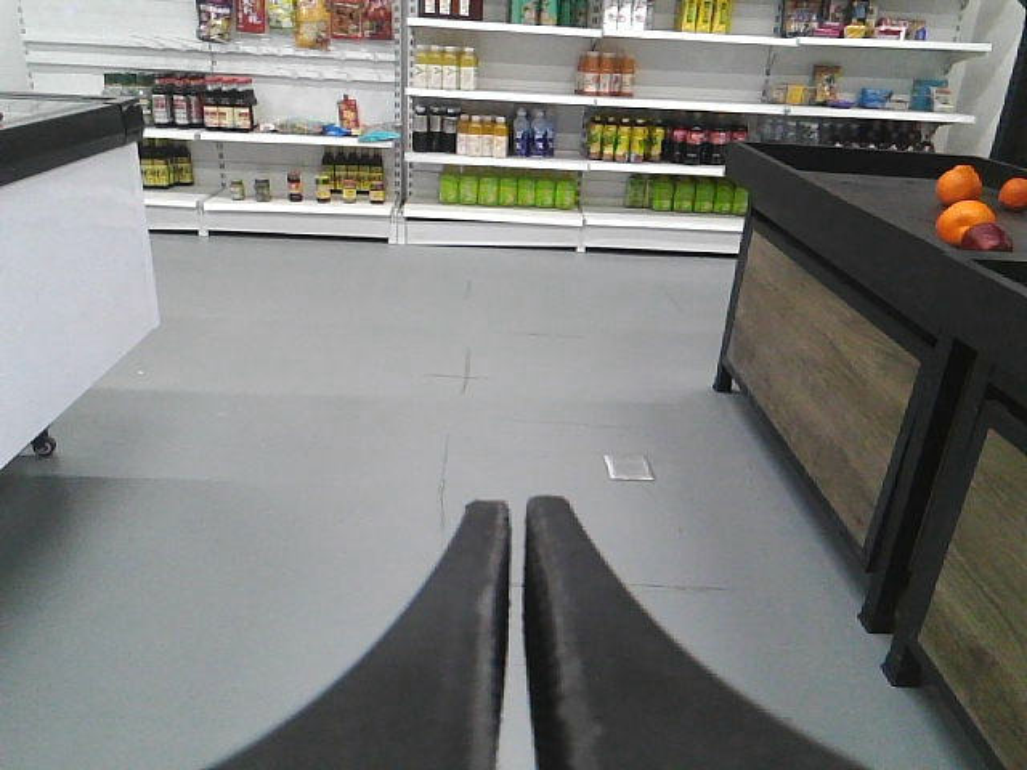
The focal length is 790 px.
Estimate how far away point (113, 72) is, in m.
4.016
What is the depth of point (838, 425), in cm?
167.6
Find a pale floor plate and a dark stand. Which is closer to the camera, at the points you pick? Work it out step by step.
Pale floor plate: pixel (629, 469), depth ≈ 205.0 cm
Dark stand: pixel (809, 401), depth ≈ 183.1 cm
Compare the depths: 183.1 < 205.0
Answer: dark stand
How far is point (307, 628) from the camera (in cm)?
147.6
